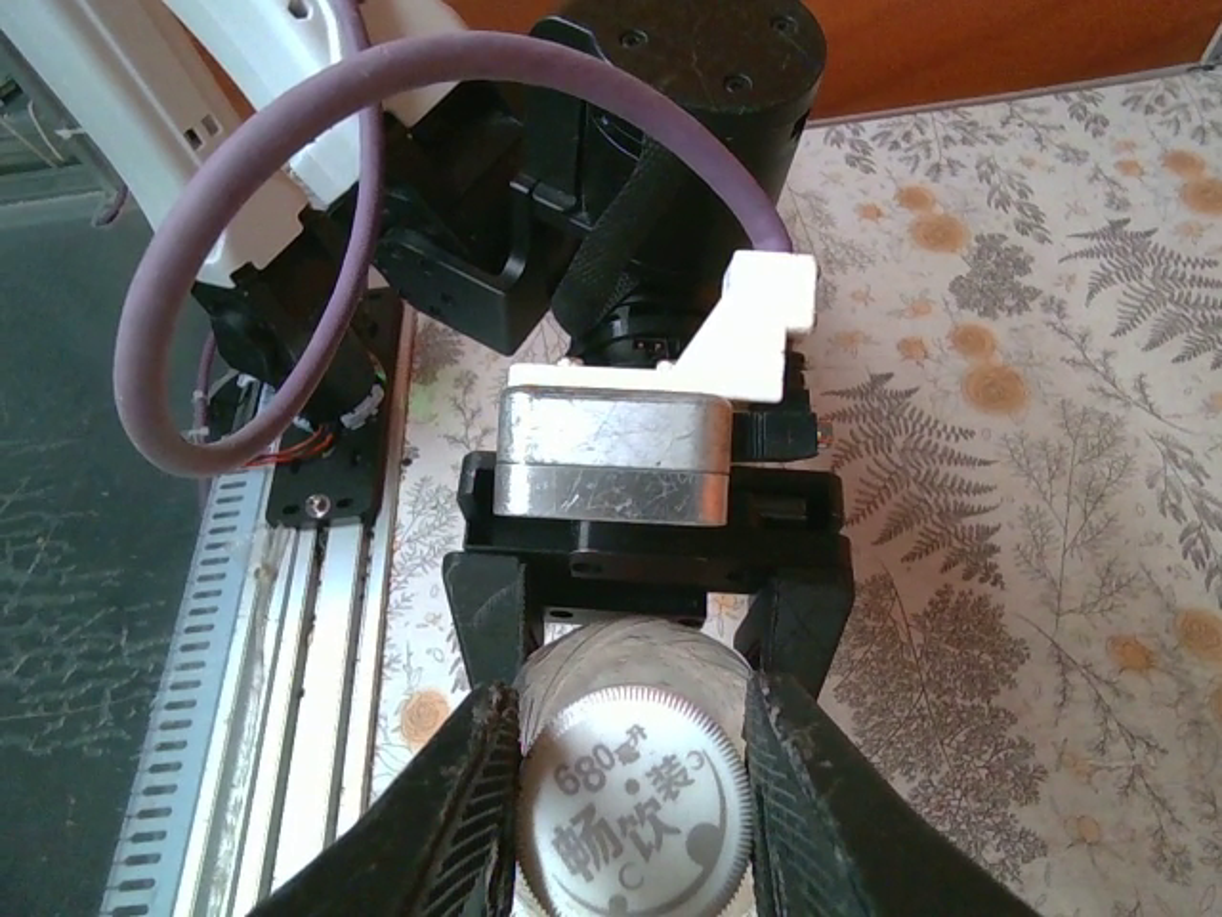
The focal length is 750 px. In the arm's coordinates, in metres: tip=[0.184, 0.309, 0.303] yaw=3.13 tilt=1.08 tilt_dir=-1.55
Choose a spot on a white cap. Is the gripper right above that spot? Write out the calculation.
White cap: at (634, 807)
Where the gripper would land: (629, 714)
Gap right in the picture ≈ 0.001 m
Gap up in the picture ≈ -0.013 m
Picture right, in the arm's axes = (cos(yaw), sin(yaw)) = (cos(3.13), sin(3.13)) = (-1.000, 0.012)
Picture up, in the arm's axes = (-sin(yaw), cos(yaw)) = (-0.012, -1.000)
Move = gap right × picture right + gap up × picture up = 0.001 × (-1.000, 0.012) + (-0.013) × (-0.012, -1.000) = (-0.001, 0.013) m
Goal = tip + move = (0.184, 0.309) + (-0.001, 0.013) = (0.183, 0.322) m
Distance to move = √((-0.001)² + 0.013²) = 0.013 m
Lined up (within 0.02 m)? 0.013 < 0.02, so yes
